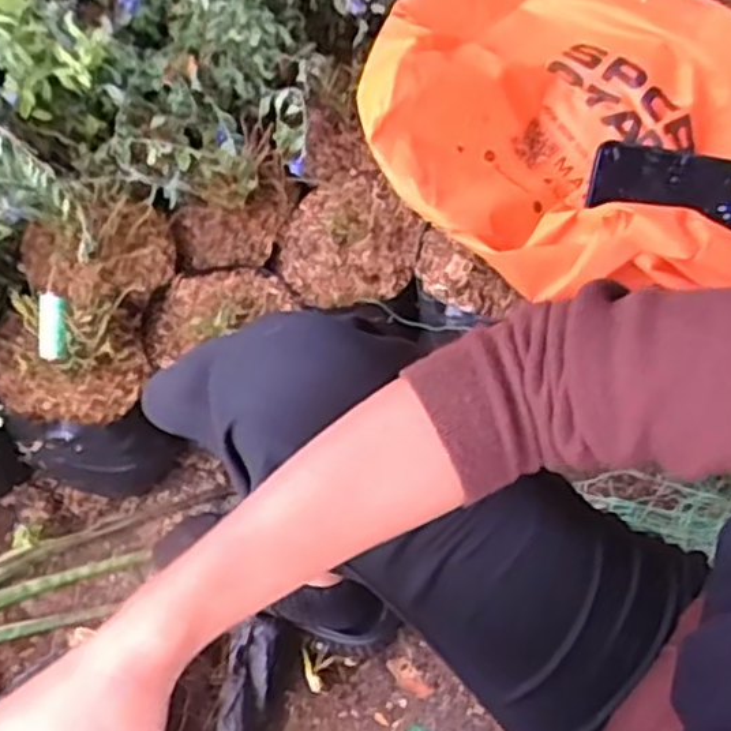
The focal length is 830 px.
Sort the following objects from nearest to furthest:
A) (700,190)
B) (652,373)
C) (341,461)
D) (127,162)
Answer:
(652,373)
(341,461)
(700,190)
(127,162)

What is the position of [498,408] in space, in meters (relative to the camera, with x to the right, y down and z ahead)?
(0.061, 0.020, 0.374)

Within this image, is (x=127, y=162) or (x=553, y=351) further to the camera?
(x=127, y=162)

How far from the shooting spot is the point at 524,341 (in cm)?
37.7

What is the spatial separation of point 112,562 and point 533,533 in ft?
1.801

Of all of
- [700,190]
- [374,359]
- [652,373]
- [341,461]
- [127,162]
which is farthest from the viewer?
[127,162]

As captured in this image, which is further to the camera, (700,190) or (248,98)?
(248,98)

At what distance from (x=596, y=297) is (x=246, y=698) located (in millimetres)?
536

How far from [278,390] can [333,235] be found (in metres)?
0.411

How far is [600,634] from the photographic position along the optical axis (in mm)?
478

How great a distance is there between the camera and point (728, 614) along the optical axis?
0.321 meters

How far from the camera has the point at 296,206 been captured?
0.853 m

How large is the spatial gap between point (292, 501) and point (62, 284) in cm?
52.5

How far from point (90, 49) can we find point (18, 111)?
4.51 inches

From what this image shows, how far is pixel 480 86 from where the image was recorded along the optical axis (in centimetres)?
72.3

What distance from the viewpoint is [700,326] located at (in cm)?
32.1

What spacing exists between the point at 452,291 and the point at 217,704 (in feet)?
1.424

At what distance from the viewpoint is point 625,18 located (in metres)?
0.777

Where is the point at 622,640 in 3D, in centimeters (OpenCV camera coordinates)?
(15.7, 16.8, 48.4)

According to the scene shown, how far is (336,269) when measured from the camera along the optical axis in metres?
0.800

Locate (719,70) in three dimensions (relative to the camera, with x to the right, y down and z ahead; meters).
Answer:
(0.314, -0.258, 0.753)

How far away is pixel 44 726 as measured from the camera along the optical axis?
12.23 inches

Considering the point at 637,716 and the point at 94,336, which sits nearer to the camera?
the point at 637,716
